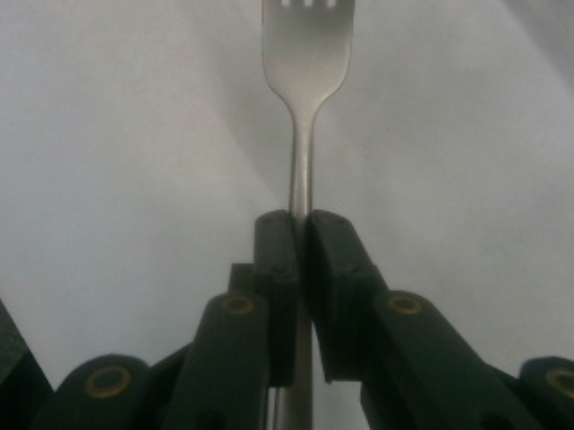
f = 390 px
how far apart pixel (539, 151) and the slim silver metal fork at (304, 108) About 0.09 m, straight-line.
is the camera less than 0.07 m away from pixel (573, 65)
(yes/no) no
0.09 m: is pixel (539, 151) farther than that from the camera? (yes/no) yes
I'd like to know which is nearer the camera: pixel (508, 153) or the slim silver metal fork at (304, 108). The slim silver metal fork at (304, 108) is the nearer one.
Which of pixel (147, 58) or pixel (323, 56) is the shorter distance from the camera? Pretty sure it's pixel (323, 56).
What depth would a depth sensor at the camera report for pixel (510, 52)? Its depth is about 0.15 m.
